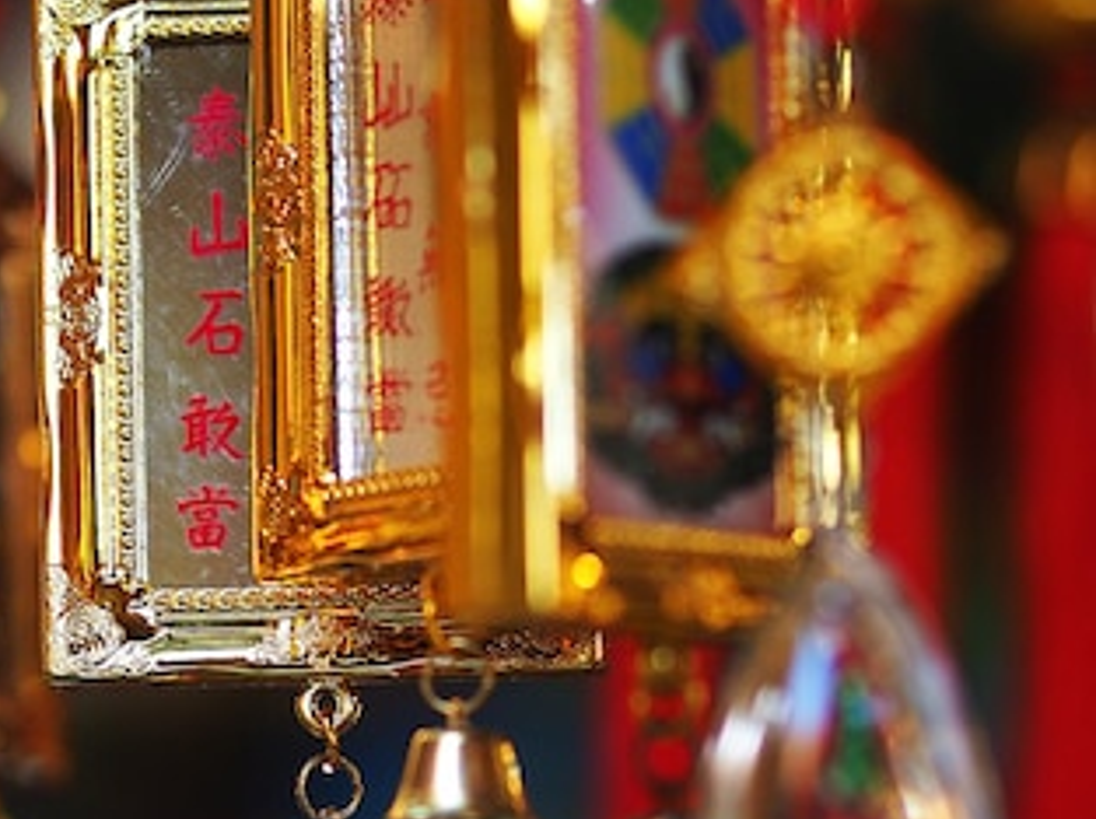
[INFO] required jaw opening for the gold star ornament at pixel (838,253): 3 cm
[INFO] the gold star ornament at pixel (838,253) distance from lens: 55 cm
